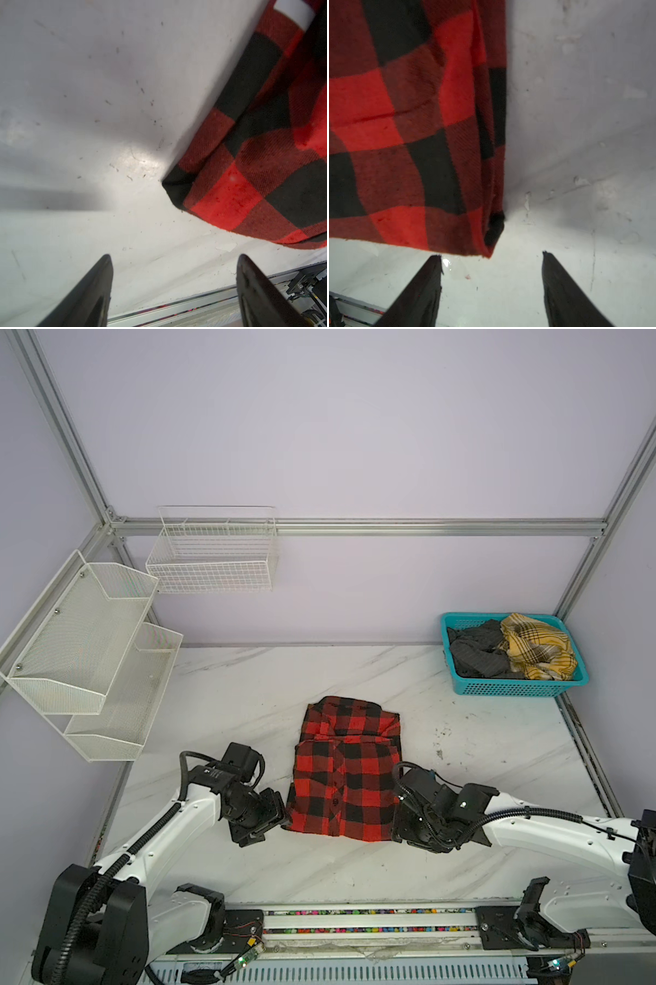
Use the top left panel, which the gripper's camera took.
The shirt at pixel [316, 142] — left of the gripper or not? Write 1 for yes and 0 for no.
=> 0
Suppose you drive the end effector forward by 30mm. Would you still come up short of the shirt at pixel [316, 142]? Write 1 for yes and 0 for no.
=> 0
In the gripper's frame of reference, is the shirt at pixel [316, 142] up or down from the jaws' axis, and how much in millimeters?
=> up by 57mm
